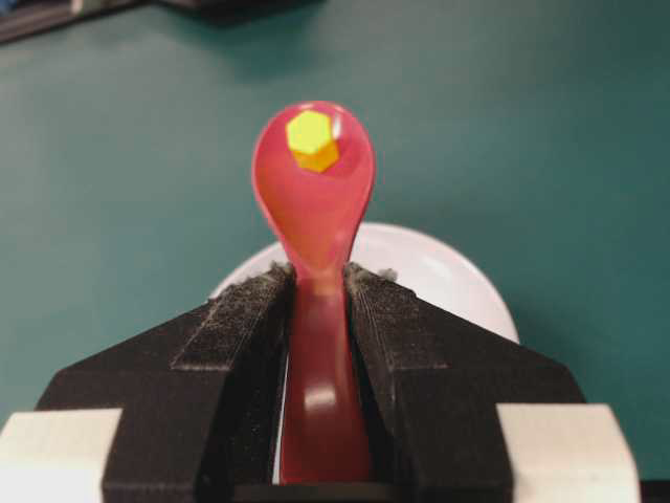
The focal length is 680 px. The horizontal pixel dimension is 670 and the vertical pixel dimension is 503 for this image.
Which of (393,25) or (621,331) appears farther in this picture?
(393,25)

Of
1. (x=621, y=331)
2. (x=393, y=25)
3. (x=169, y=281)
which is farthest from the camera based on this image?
(x=393, y=25)

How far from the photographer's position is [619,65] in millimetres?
469

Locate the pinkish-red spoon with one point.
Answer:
(314,210)

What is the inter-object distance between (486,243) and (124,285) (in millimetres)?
228

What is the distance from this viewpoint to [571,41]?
1.607ft

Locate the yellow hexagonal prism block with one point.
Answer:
(312,140)

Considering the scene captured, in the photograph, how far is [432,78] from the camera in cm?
49.2

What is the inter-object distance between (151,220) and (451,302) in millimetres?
231

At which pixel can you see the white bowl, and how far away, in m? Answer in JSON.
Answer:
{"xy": [440, 271], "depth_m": 0.326}

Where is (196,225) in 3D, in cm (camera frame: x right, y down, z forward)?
(-9.0, -2.5, 45.2)

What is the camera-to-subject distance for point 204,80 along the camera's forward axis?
538 millimetres

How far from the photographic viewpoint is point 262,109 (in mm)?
506

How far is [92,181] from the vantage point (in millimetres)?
496

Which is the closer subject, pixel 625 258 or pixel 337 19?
pixel 625 258

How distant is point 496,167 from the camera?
0.436 metres

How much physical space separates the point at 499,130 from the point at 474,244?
0.094 metres

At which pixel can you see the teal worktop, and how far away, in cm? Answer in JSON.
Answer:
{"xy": [544, 136], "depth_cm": 44.3}

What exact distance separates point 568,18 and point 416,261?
0.921 ft

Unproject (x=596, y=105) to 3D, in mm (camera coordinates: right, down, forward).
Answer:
(175, -105, 451)

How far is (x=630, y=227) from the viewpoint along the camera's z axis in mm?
393
